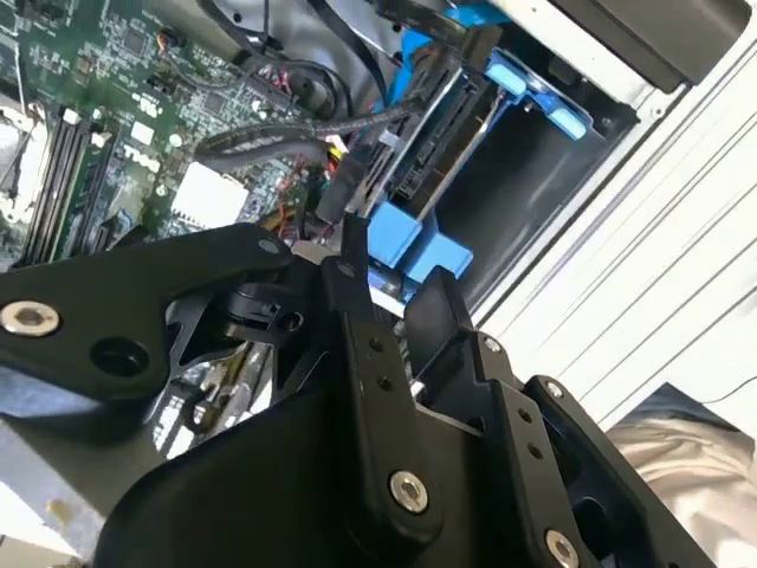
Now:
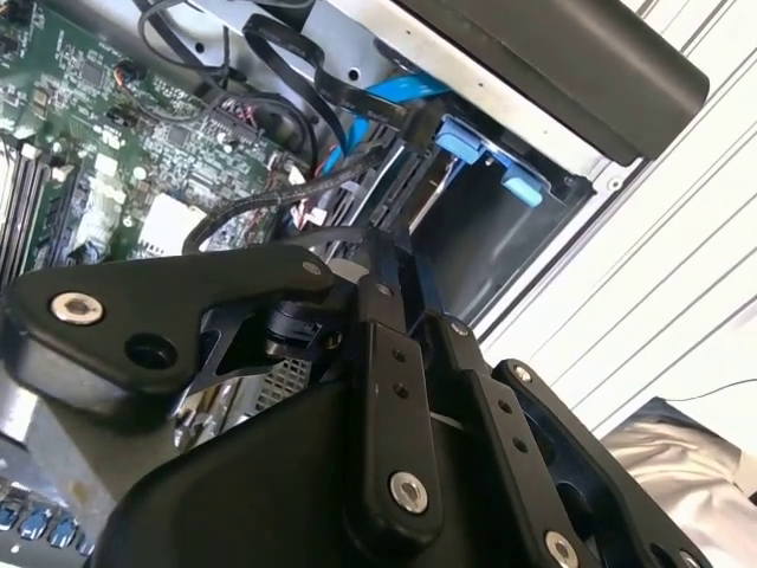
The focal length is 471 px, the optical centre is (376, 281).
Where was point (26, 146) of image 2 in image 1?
[68, 111]
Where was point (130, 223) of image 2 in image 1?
[163, 192]
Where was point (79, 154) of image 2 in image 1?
[117, 122]
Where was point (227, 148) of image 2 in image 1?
[262, 115]
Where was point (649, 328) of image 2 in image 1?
[669, 303]
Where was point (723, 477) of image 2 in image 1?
[738, 472]
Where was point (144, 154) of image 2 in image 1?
[180, 122]
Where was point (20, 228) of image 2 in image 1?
[56, 197]
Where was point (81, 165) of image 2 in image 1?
[118, 133]
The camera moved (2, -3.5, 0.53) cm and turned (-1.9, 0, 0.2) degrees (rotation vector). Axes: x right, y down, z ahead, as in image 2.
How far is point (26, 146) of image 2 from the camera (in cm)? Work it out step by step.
In image 1: (68, 111)
Lens distortion: small
Without the rotation = (68, 111) rotated by (1.9, 0, -0.2) degrees = (63, 94)
Parallax in y = 94 - 146 = -52 px
Pixels from centre = 94 - 281 = -187 px
Depth = (focal length * move down - pixels from centre * move ahead) / parallax = (471 * (-3.5) - (-187) * 0.53) / (-52) = (-1648.5 - (-99.11)) / (-52) = -1549.39 / (-52) = 29.8 cm
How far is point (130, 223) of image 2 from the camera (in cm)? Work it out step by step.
In image 1: (163, 192)
Lens distortion: small
Without the rotation = (163, 192) rotated by (1.9, 0, -0.2) degrees = (161, 176)
Parallax in y = 176 - 223 = -47 px
Pixels from centre = 176 - 281 = -105 px
Depth = (focal length * move down - pixels from centre * move ahead) / parallax = (471 * (-3.5) - (-105) * 0.53) / (-47) = (-1648.5 - (-55.65)) / (-47) = -1592.85 / (-47) = 33.9 cm
